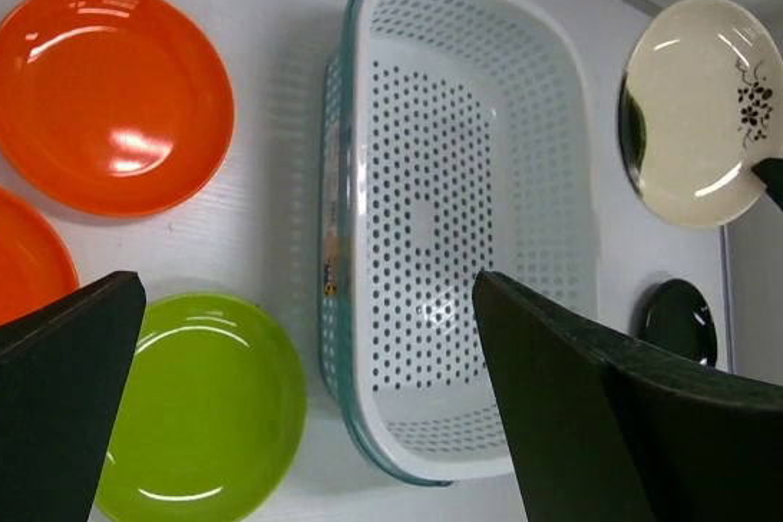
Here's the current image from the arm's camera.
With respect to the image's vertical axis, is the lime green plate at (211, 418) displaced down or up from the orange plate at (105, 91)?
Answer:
down
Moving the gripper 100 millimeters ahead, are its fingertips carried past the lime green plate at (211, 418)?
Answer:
yes
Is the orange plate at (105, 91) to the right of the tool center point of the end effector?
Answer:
no
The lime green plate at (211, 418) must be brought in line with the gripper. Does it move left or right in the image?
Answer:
right
